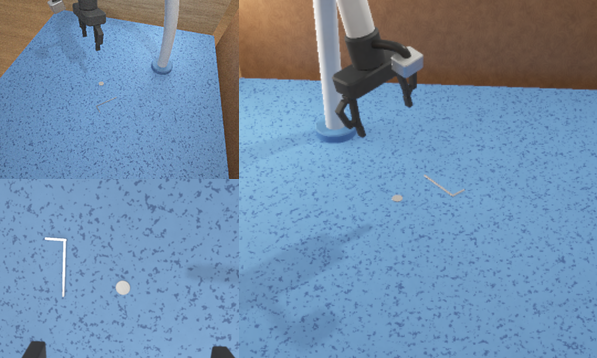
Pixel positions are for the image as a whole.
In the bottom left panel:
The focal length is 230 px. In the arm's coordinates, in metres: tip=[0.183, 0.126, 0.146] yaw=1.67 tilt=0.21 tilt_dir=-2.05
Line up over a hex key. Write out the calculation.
Hex key: at (64, 260)
Going straight down, the gripper lands at: (144, 281)
Error right in the image ≈ -0.114 m
Error up in the image ≈ 0.023 m
Image right, in the arm's axes = (cos(yaw), sin(yaw)) = (cos(1.67), sin(1.67)) = (-0.099, 0.995)
Image up, in the arm's axes = (-sin(yaw), cos(yaw)) = (-0.995, -0.099)
Move = error right * image right + error up * image up = -0.114 * (-0.099, 0.995) + 0.023 * (-0.995, -0.099) = (-0.012, -0.116) m
New position = tip + move = (0.183, 0.126) + (-0.012, -0.116) = (0.171, 0.010) m
Length of the move = sqrt((-0.012)^2 + (-0.116)^2) = 0.117 m
Lined up before moving (within 0.02 m)? 0.117 >= 0.02, so no
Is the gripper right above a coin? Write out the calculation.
Coin: at (122, 287)
Going straight down, the gripper lands at: (144, 281)
Error right in the image ≈ -0.028 m
Error up in the image ≈ -0.010 m
Image right, in the arm's axes = (cos(yaw), sin(yaw)) = (cos(1.67), sin(1.67)) = (-0.099, 0.995)
Image up, in the arm's axes = (-sin(yaw), cos(yaw)) = (-0.995, -0.099)
Move = error right * image right + error up * image up = -0.028 * (-0.099, 0.995) + (-0.010) * (-0.995, -0.099) = (0.013, -0.027) m
New position = tip + move = (0.183, 0.126) + (0.013, -0.027) = (0.196, 0.099) m
Length of the move = sqrt(0.013^2 + (-0.027)^2) = 0.030 m
Lined up (within 0.02 m)? 0.030 >= 0.02, so no
